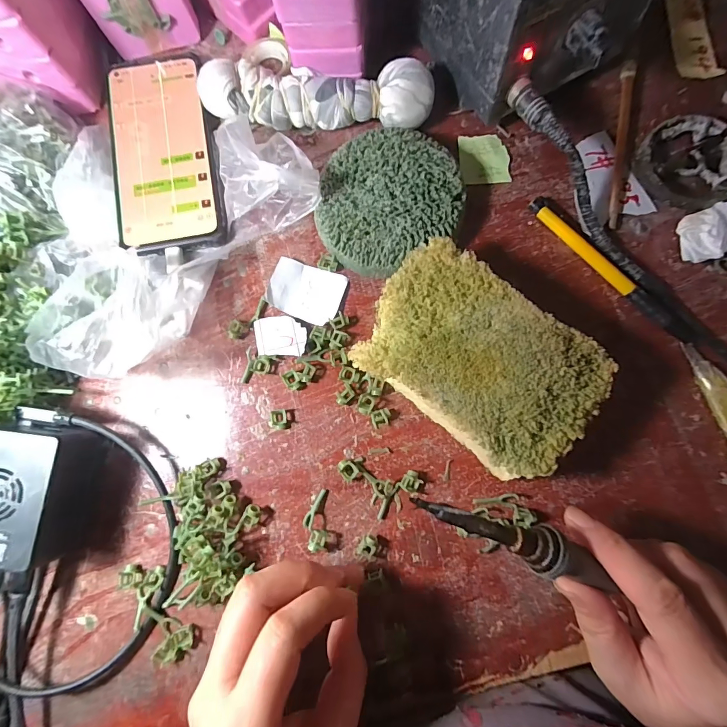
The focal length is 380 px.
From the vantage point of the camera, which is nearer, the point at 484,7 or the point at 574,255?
the point at 484,7

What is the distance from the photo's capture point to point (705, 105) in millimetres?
272

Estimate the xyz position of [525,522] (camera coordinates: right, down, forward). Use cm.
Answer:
(10.2, 10.0, 23.7)

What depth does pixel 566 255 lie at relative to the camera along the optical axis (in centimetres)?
26.5

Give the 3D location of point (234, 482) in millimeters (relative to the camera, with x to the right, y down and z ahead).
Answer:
(-87, 80, 255)

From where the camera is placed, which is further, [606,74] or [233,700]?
[606,74]

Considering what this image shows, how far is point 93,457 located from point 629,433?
35.6 centimetres

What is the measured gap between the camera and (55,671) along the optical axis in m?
0.245

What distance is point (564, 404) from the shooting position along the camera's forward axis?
212mm

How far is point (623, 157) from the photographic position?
268 millimetres

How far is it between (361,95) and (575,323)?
0.219 m

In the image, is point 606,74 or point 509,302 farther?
point 606,74

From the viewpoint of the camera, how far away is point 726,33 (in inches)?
10.90

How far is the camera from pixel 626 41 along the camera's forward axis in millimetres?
260

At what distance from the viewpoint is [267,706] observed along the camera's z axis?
0.155m

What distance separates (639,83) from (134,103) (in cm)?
38.2

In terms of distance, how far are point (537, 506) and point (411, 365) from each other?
126 millimetres

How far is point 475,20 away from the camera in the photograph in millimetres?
229

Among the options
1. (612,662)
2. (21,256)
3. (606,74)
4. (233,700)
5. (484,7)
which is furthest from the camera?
(606,74)

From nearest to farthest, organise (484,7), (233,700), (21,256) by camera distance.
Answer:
(233,700)
(484,7)
(21,256)

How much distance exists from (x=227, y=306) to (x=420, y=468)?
17.8cm

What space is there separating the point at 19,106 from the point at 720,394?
0.508 meters

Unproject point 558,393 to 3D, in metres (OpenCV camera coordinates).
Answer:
(0.109, 0.017, 0.211)
